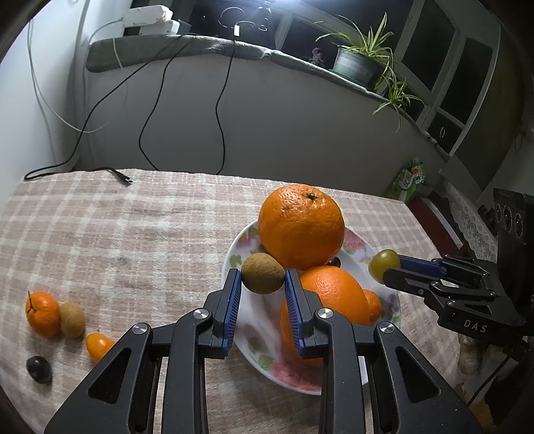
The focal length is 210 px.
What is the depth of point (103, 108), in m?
0.322
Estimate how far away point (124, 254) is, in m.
0.158
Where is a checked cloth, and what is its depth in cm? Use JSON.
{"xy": [133, 234], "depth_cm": 17.5}
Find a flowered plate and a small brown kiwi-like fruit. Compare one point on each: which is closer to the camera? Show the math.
Flowered plate: pixel (233, 254), depth ≈ 15.9 cm
Small brown kiwi-like fruit: pixel (263, 273), depth ≈ 11.6 cm
Compare the depths: 11.6 < 15.9
Answer: small brown kiwi-like fruit
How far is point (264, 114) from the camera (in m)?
0.472
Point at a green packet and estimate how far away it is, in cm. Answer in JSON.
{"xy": [409, 180], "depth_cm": 71.4}
